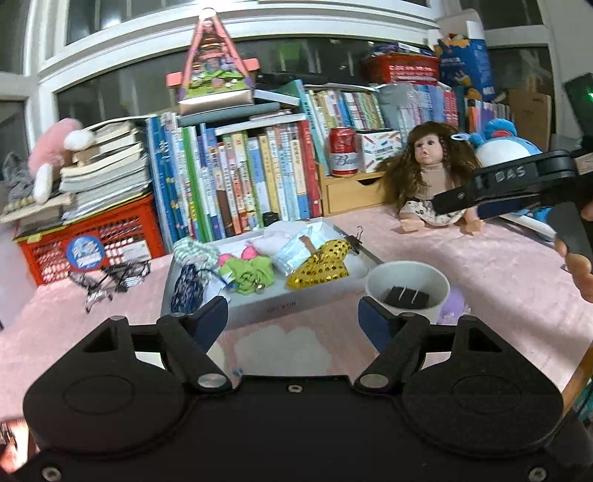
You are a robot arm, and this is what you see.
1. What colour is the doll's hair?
Brown.
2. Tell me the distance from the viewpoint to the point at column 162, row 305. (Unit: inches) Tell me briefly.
Around 12.7 inches.
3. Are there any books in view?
Yes, many of them.
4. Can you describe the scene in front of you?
A pink-covered surface by the windows holds a shallow tray of small colourful items, with a cup beside it. Behind them are a long row of books, an orange basket, a drinks can and some toys. Black gripper parts show at the bottom, and another black device is held by a hand at the right.
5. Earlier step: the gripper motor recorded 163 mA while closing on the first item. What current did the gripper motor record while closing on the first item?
163 mA.
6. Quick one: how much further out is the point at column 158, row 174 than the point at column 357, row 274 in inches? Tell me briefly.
Something like 5.4 inches.
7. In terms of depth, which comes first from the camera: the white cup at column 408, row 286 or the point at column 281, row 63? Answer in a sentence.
The white cup at column 408, row 286 is nearer.
